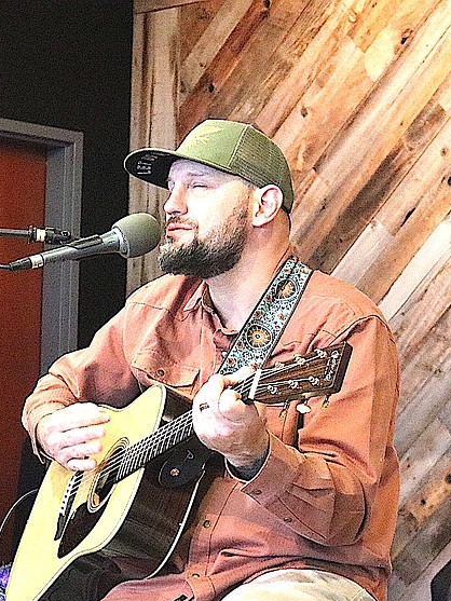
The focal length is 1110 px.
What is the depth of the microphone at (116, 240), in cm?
195.1
